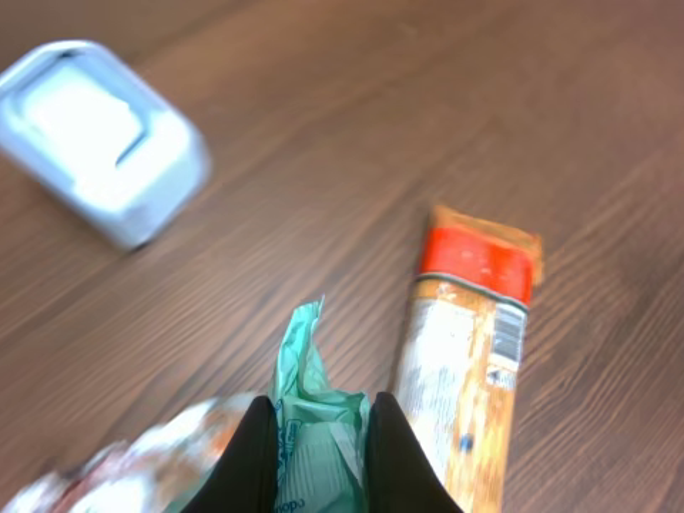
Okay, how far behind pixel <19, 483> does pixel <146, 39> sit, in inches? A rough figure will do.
roughly 5 in
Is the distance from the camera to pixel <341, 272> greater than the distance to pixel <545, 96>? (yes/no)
no
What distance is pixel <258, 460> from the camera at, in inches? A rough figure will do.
roughly 3 in
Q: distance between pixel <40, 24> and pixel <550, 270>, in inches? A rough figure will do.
roughly 18 in
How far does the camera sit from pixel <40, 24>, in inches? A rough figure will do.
roughly 14 in
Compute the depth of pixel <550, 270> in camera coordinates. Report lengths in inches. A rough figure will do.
roughly 15 in
